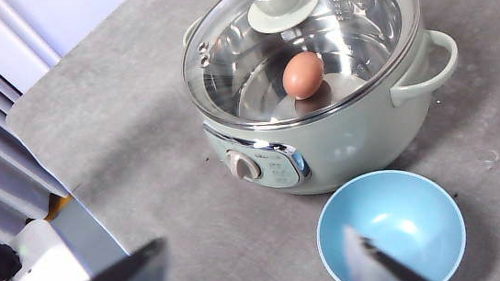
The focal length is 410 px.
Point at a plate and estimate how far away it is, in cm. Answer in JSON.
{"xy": [392, 226], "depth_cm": 39.9}
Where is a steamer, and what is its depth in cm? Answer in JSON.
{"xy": [345, 145], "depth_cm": 37.2}
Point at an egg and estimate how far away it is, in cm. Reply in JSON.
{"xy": [303, 73], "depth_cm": 44.9}
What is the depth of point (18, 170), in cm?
166.1
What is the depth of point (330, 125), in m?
0.350
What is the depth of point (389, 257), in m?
0.112
